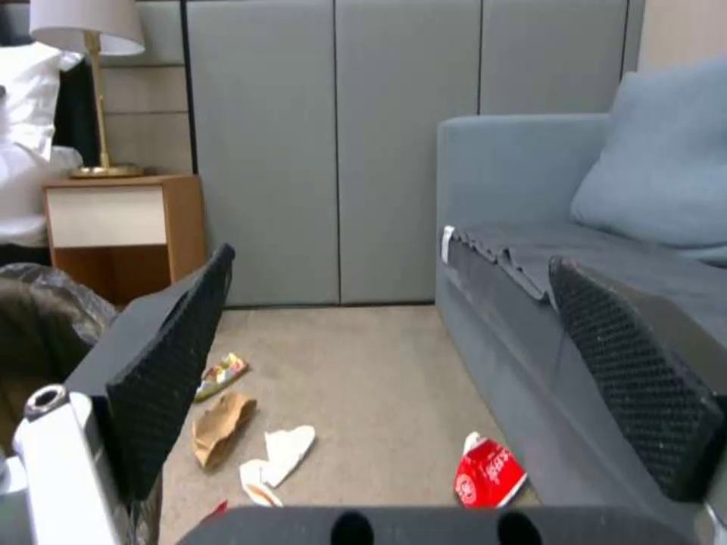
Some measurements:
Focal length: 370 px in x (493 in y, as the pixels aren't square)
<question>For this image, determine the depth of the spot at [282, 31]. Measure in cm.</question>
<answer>Approximately 137.7 centimetres.</answer>
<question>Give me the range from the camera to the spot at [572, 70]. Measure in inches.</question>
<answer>Approximately 56.1 inches.</answer>
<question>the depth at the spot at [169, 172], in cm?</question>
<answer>Approximately 144.5 centimetres.</answer>
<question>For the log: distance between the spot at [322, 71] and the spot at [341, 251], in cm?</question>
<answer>Approximately 53.1 centimetres.</answer>
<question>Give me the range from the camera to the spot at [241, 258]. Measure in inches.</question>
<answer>Approximately 60.5 inches.</answer>
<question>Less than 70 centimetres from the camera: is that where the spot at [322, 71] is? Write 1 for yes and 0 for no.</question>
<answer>0</answer>
